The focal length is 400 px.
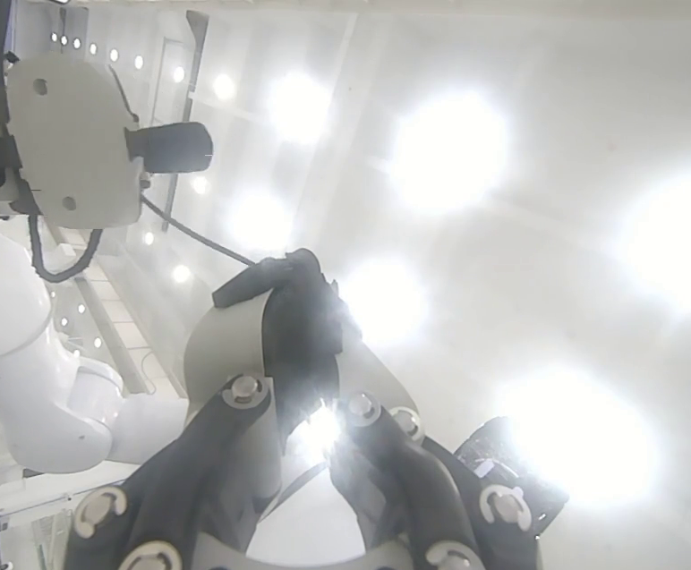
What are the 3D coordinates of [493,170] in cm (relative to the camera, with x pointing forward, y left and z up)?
(437.5, -150.5, 116.7)

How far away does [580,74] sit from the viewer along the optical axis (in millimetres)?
4059

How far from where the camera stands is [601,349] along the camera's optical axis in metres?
4.044

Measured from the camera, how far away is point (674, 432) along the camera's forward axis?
3850mm

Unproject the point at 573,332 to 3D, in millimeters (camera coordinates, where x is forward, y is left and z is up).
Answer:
(4124, -2208, -489)

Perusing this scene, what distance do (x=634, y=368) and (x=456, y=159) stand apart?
267.1 cm

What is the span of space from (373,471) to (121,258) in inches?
282.42

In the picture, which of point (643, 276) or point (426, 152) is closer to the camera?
point (643, 276)

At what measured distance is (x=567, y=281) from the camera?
4123 millimetres

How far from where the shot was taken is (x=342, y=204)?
5.080 metres

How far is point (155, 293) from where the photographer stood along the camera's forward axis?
591.4 centimetres

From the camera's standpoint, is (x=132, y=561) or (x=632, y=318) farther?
(x=632, y=318)

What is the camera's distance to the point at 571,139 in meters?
4.081

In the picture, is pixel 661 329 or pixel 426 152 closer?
pixel 661 329

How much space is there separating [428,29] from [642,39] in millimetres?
1991

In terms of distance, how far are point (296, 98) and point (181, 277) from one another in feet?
9.676

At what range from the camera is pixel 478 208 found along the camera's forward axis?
443.6 cm

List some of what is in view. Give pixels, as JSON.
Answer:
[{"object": "zip tie", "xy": [206, 246]}]
